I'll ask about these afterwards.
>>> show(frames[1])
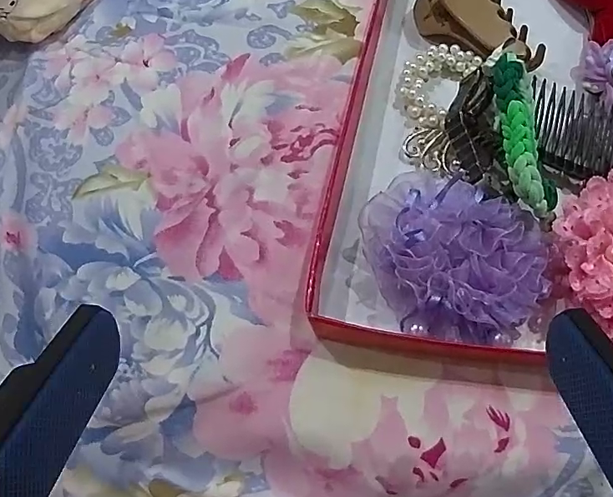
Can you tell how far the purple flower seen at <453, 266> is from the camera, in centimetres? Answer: Around 20.1 cm.
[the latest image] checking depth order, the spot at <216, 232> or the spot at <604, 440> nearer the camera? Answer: It's the spot at <604, 440>.
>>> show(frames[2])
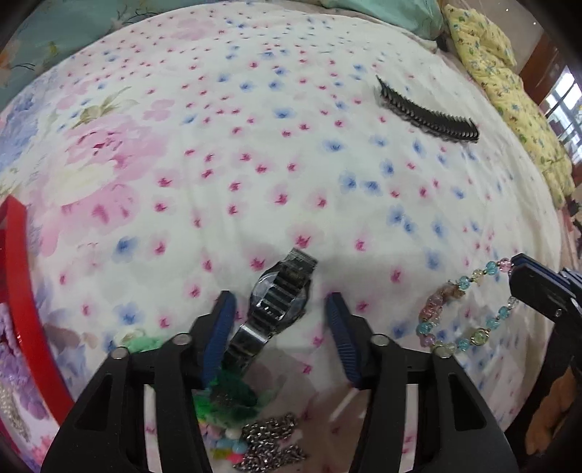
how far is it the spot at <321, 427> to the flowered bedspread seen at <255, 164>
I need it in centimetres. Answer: roughly 17.4 cm
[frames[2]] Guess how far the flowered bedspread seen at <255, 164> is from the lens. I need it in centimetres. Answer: Estimated at 14.4 cm.
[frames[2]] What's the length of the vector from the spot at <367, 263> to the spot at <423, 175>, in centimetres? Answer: approx 9.1 cm
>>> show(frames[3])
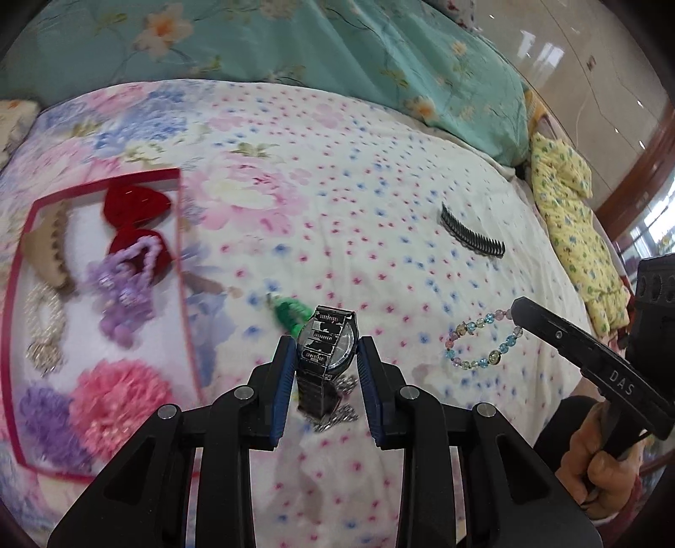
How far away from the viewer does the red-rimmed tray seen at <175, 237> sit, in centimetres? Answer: 22.3 cm.
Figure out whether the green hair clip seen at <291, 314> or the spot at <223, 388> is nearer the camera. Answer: The spot at <223, 388>.
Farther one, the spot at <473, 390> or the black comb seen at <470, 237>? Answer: The black comb seen at <470, 237>.
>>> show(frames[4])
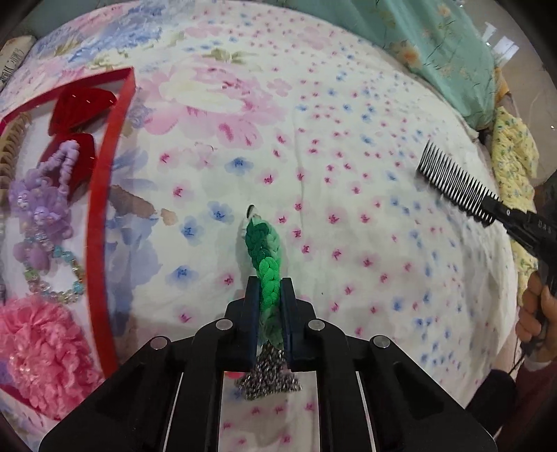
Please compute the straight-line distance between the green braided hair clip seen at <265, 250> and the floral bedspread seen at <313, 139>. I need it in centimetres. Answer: I'd say 13.1 cm.
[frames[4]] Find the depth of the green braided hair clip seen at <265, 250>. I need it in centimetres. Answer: About 12.4 cm.
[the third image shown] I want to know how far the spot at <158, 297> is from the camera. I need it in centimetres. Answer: 19.3 cm, roughly.
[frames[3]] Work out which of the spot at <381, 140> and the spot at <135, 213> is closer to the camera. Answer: The spot at <135, 213> is nearer.
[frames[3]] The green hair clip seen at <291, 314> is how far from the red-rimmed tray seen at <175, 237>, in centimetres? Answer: About 13.8 cm, straight-line.
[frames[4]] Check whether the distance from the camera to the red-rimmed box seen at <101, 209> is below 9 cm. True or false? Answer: false
